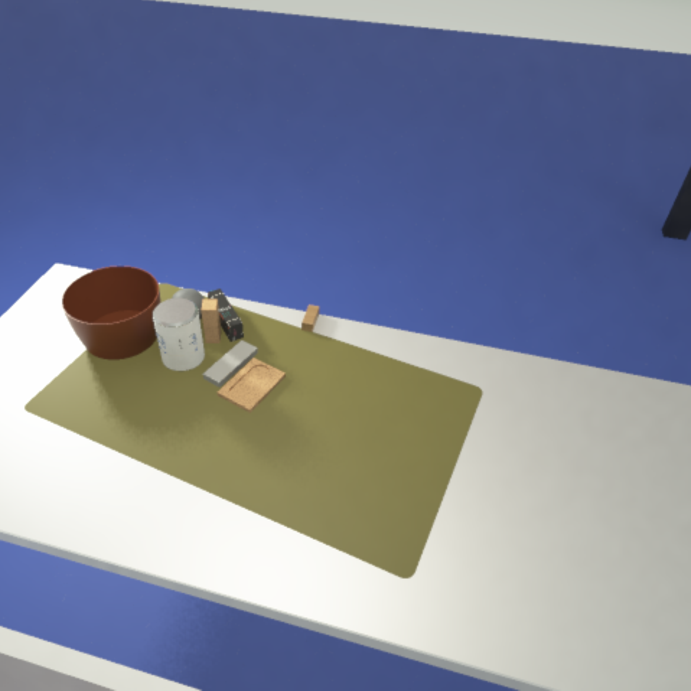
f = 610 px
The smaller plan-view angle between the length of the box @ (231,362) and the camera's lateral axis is 58°.
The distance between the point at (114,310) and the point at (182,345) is 23.3 cm.
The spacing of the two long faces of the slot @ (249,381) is 3.4 cm.
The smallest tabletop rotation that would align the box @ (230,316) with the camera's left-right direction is 61°.
